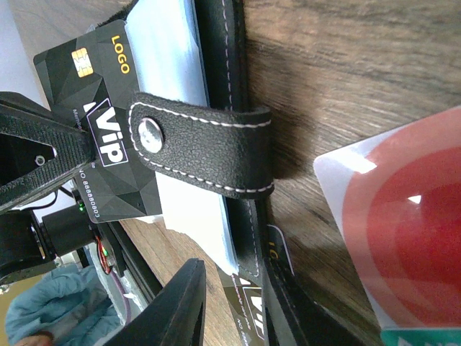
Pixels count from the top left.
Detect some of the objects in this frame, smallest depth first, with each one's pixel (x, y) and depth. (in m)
1. red and white card: [393, 197], 0.055 m
2. white paper: [161, 35], 0.084 m

